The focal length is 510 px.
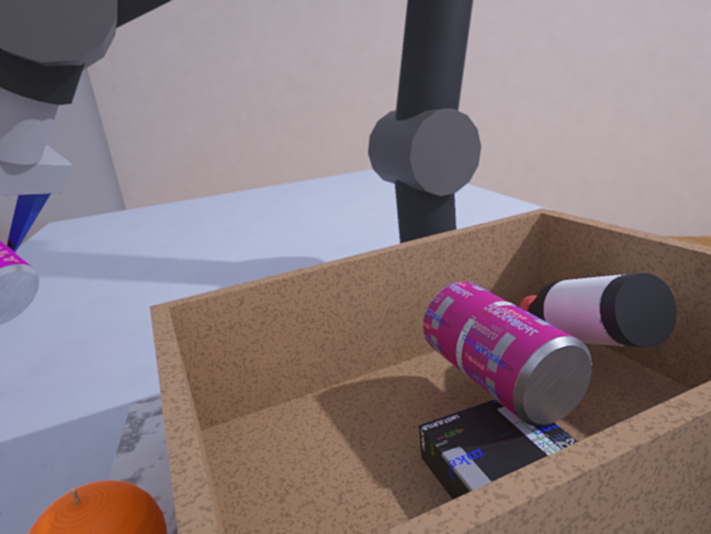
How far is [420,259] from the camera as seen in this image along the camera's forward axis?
0.482 m

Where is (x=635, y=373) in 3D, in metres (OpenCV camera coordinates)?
(0.245, 0.093, 0.444)

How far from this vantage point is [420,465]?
1.211 feet

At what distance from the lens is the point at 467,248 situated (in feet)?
1.641

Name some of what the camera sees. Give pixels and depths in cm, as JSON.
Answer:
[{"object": "can", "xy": [508, 352], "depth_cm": 33.7}, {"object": "bottle", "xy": [609, 309], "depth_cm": 35.6}]

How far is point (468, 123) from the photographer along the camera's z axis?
620 millimetres

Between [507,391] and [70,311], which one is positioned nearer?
[507,391]

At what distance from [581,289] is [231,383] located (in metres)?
0.296

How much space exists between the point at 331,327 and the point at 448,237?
140mm

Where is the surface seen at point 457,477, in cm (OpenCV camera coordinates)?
(6.4, 13.2, 32.0)

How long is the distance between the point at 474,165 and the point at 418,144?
0.088m

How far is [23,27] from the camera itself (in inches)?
14.13

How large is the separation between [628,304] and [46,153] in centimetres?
52.0

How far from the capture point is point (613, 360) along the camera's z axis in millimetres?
466

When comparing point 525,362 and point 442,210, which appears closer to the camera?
point 525,362

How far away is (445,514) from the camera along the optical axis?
182mm

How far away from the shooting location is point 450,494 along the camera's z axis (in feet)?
1.108
